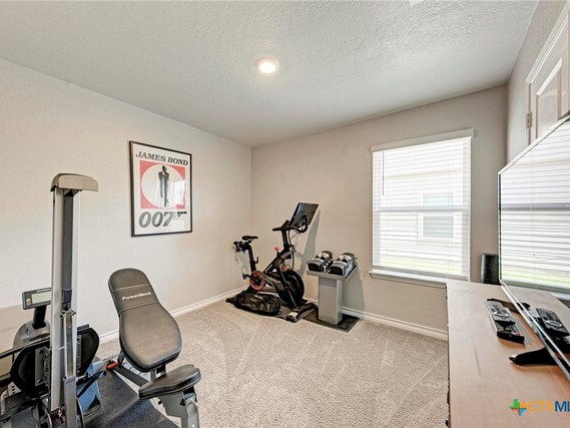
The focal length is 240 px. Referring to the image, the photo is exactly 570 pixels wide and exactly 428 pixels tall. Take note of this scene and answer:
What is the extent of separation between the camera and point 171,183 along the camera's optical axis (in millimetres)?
3168

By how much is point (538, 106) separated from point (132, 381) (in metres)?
3.45

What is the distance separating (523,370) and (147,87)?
3.26 m

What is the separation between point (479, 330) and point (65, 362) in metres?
2.18

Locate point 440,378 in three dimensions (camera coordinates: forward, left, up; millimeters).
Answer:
(2086, -1287, -1371)

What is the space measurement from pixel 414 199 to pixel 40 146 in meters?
3.90

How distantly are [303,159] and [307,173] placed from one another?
246mm

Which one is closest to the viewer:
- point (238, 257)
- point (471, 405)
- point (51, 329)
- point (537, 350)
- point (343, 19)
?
point (471, 405)

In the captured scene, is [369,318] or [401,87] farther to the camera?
[369,318]

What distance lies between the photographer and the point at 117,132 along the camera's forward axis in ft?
8.70

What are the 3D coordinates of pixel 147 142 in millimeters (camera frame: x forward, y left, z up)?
(2915, 1703, 877)

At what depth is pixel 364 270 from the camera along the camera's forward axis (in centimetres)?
329

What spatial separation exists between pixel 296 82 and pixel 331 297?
2.50m

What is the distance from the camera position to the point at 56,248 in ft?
4.09

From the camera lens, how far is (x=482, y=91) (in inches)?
101

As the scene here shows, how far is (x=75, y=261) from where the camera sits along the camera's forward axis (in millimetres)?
1306

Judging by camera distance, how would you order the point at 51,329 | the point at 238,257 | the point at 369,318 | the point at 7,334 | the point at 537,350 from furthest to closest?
the point at 238,257
the point at 369,318
the point at 7,334
the point at 51,329
the point at 537,350

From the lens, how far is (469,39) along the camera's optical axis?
5.99ft

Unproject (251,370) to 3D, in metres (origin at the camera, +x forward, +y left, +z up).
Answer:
(2.14, 0.30, -1.39)

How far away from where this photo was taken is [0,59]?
1885 millimetres

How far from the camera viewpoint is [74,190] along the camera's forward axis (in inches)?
49.7

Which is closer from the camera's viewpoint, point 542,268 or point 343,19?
point 542,268

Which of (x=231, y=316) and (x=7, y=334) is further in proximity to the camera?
(x=231, y=316)
